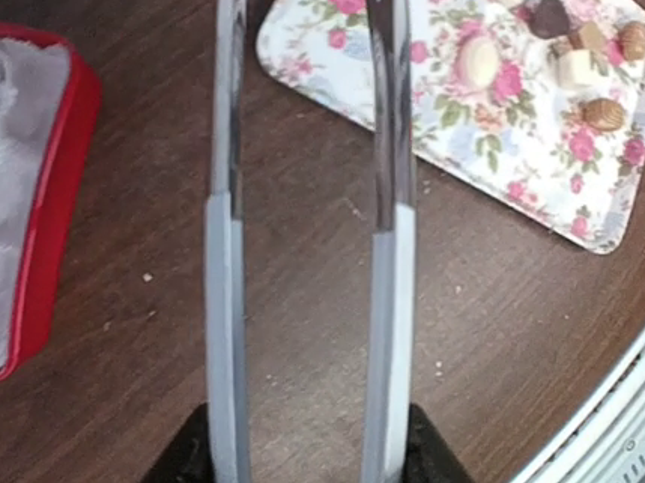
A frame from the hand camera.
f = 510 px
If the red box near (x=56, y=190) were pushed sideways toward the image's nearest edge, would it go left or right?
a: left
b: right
a
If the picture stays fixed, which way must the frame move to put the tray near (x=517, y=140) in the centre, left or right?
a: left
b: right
b
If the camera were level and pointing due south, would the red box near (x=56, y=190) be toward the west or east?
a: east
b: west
a
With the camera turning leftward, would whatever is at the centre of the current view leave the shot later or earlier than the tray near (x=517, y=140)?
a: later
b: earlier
a
